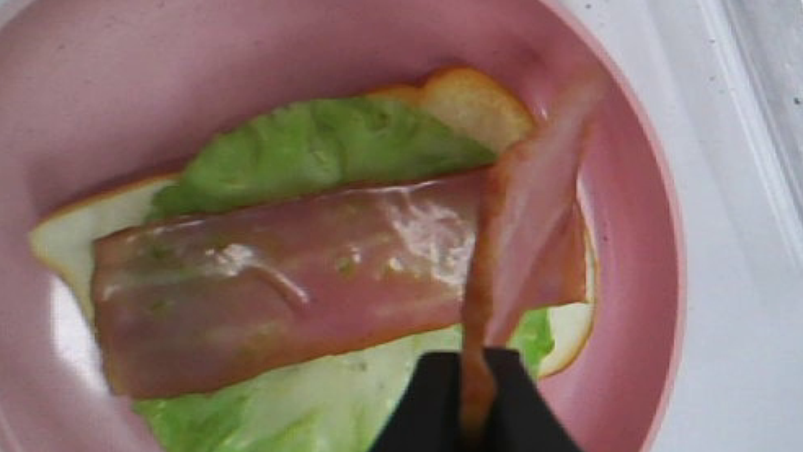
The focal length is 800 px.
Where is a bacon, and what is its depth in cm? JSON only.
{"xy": [208, 301], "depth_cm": 19.7}
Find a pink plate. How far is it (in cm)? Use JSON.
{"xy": [203, 20], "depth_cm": 21.6}
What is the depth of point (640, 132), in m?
0.23
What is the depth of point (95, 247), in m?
0.19
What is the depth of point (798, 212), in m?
0.29
